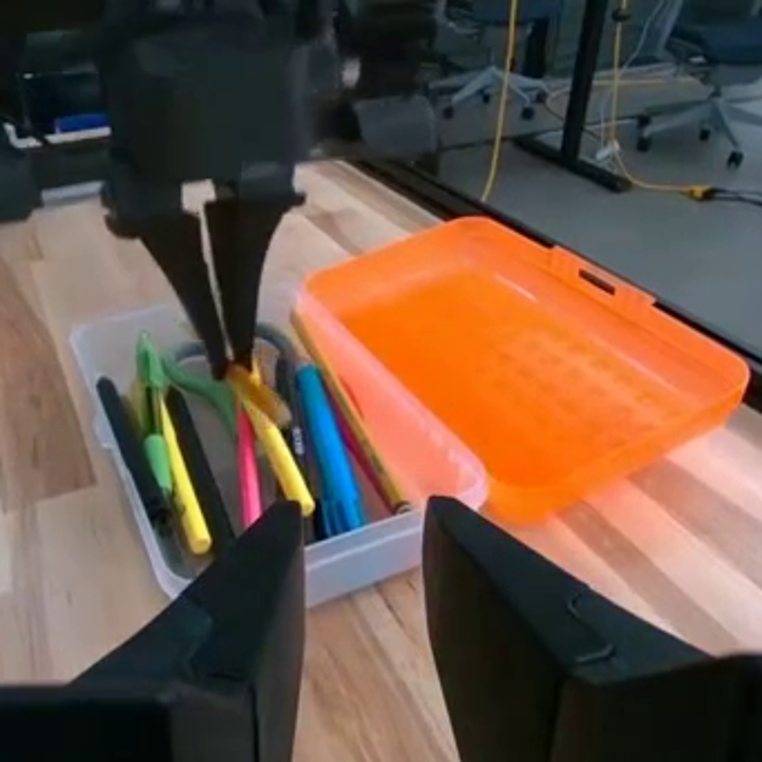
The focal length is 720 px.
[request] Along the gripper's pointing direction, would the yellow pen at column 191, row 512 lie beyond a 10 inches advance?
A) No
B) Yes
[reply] A
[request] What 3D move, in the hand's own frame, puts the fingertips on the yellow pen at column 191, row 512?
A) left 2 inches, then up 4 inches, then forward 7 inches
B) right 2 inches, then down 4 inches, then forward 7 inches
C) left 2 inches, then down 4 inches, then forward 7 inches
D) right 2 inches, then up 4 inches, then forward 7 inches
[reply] C
